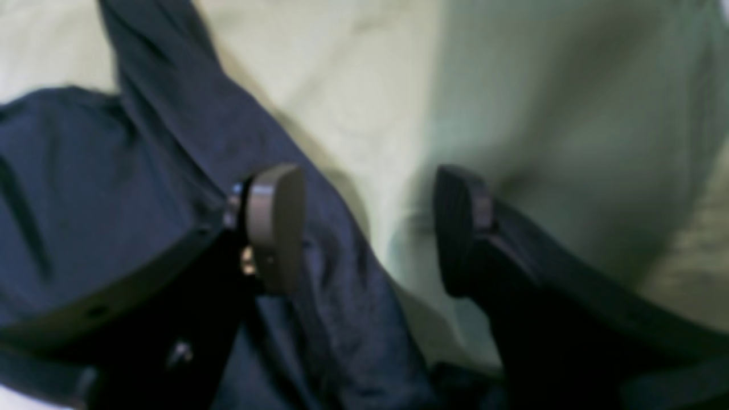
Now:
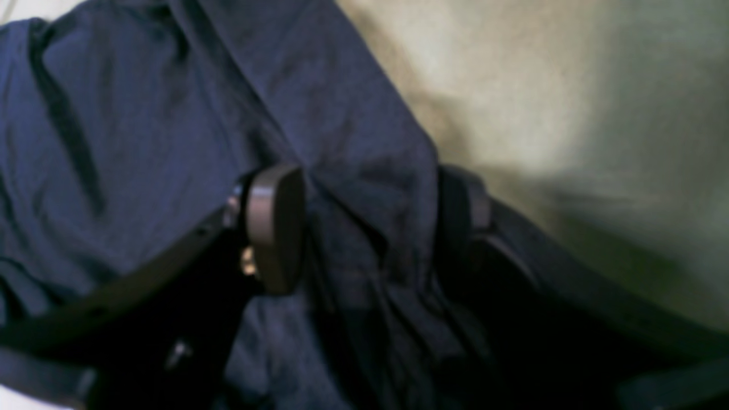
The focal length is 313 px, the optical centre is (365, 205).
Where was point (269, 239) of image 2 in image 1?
on the gripper
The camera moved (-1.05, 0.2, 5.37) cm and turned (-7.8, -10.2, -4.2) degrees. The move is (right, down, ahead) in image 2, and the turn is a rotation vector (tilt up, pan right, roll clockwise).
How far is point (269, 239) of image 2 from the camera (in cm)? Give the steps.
Same point in image 1: it moves with the camera, so can't triangulate
Estimated depth ≈ 8.1 cm
